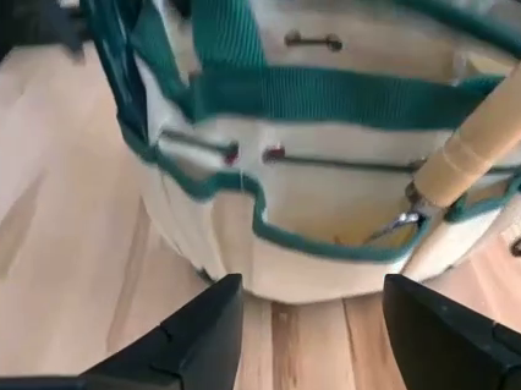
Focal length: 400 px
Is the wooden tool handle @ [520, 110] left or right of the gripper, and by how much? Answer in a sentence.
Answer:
That's 5.8 centimeters right.
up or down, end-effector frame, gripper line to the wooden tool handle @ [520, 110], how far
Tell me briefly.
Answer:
4.5 centimeters up in the wrist view.
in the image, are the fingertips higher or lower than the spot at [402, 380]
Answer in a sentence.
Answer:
In the image, the fingertips appear higher than the spot at [402, 380].
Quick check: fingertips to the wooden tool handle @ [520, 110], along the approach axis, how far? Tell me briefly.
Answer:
Close to 2.1 centimeters.
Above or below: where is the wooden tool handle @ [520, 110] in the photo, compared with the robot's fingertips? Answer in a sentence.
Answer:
In the photo, the wooden tool handle @ [520, 110] is above the robot's fingertips.
